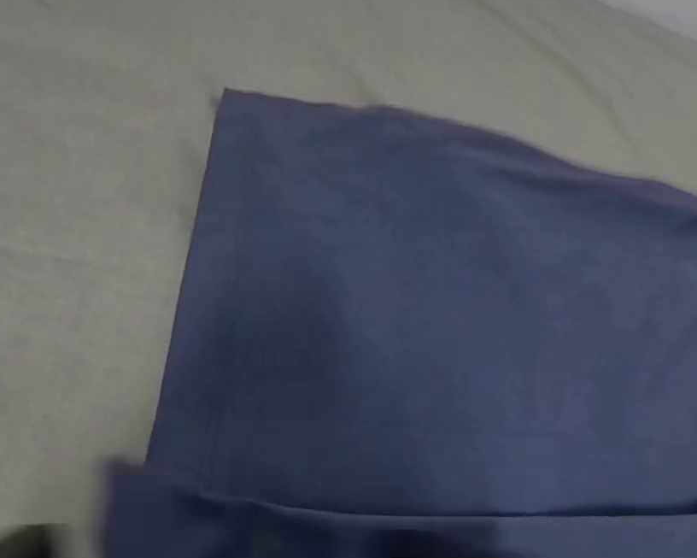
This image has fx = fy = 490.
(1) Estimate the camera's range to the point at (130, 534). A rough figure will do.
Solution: about 108 mm
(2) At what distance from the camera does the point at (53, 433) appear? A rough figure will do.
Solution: about 120 mm
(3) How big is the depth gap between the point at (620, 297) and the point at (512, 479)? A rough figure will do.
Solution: about 62 mm
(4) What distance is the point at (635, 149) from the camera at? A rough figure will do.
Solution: about 304 mm
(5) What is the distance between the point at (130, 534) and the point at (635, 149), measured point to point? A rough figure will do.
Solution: about 362 mm
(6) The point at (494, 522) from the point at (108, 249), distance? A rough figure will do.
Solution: about 162 mm
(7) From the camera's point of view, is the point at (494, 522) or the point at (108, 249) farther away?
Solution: the point at (108, 249)
